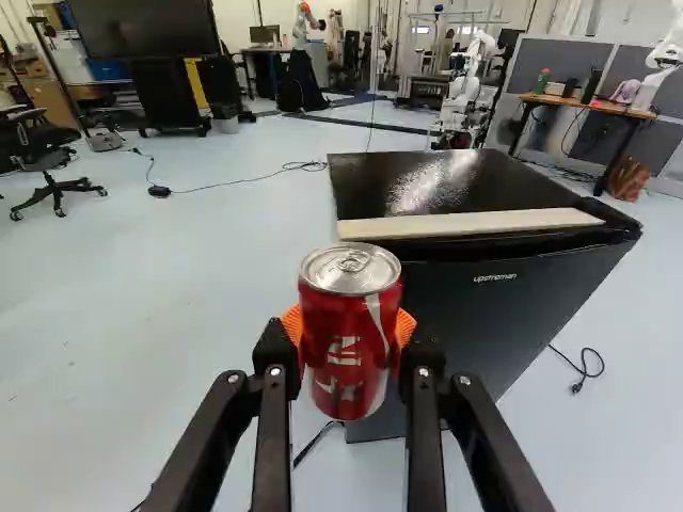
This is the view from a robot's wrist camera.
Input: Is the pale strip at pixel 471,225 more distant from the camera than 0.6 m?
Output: no
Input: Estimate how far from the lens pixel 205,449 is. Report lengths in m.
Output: ~0.1 m
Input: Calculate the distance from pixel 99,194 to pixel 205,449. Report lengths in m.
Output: ~3.1 m
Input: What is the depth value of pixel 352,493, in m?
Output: ~0.7 m
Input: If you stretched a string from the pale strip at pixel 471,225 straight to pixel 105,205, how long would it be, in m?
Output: ~2.8 m
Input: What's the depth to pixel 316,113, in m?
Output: ~5.0 m
